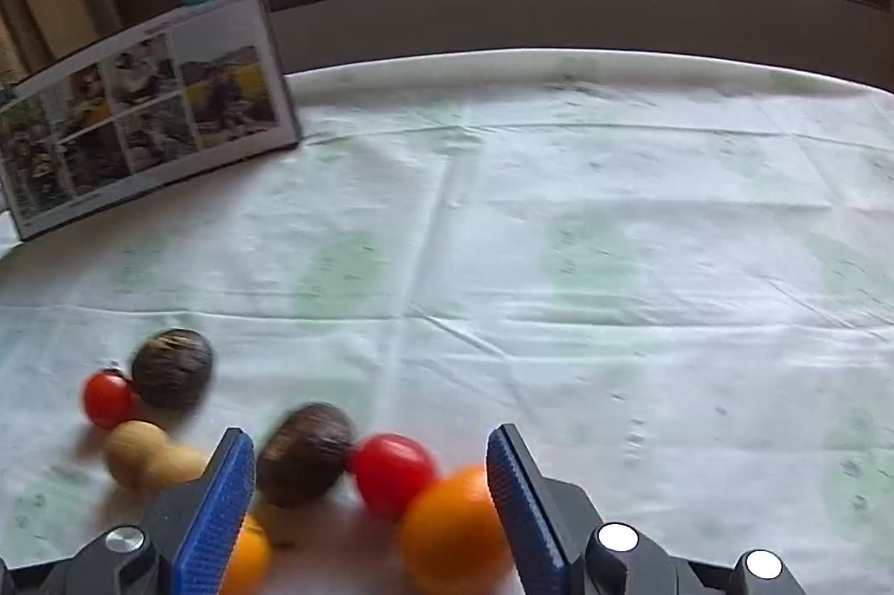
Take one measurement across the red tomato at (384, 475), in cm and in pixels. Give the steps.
Real size ≈ 2.4 cm
Endpoints: (362, 498), (416, 442)
Apparent size = √((416 − 362)² + (498 − 442)²) = 78 px
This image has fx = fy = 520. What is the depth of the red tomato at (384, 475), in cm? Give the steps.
Distance from the camera = focal length × real size ÷ apparent size = 520 × 2.4 ÷ 78 = 16.0 cm
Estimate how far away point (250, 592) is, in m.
0.146
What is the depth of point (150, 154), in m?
0.394
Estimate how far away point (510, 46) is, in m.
0.636
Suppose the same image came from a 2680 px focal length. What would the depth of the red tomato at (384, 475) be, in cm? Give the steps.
Distance from the camera = focal length × real size ÷ apparent size = 2680 × 2.4 ÷ 78 = 82.5 cm
